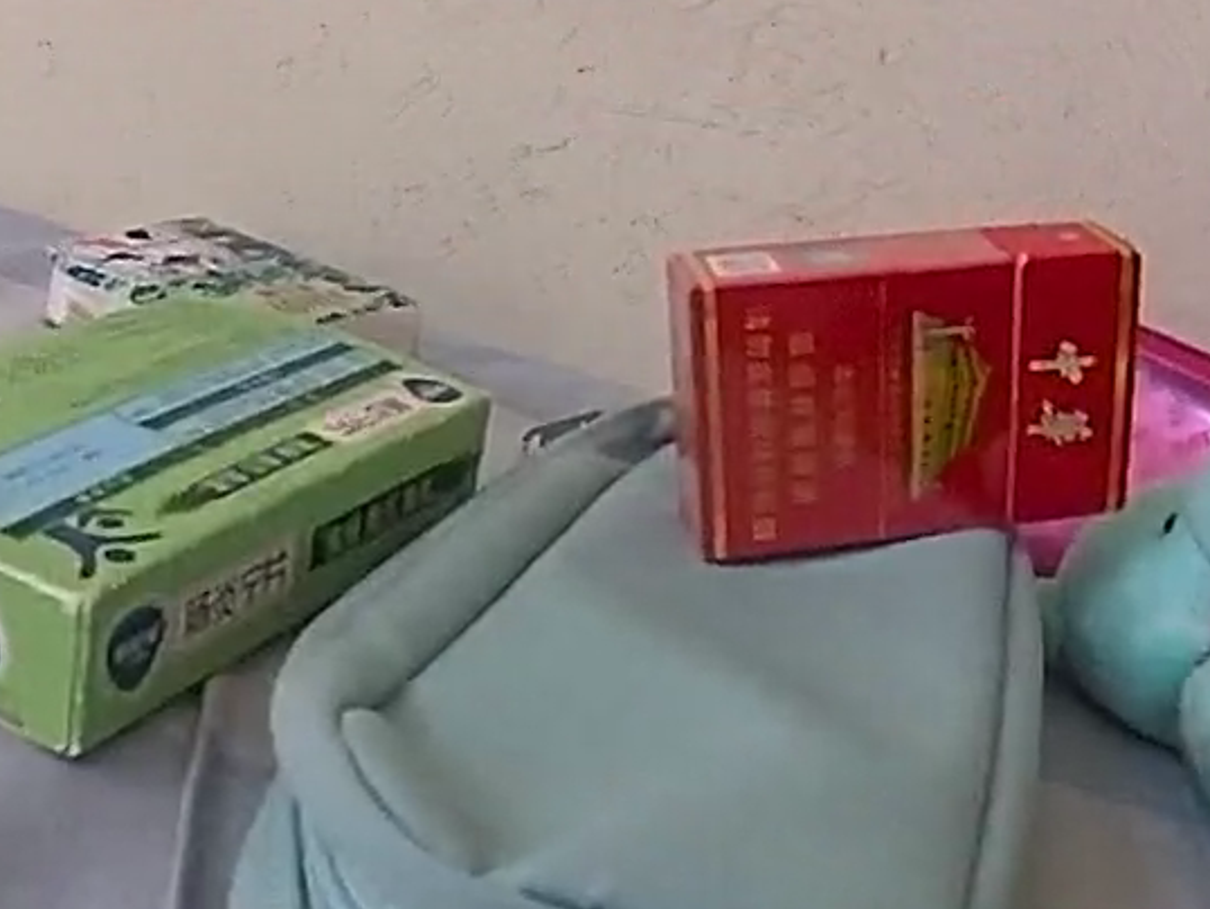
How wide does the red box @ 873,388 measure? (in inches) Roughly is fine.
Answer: 2 in
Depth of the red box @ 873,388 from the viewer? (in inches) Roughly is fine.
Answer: 12 in
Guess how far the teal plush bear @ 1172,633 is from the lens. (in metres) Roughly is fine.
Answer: 0.33 m
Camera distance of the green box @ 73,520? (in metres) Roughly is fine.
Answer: 0.24 m
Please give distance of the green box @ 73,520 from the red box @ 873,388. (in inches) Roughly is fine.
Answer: 6 in
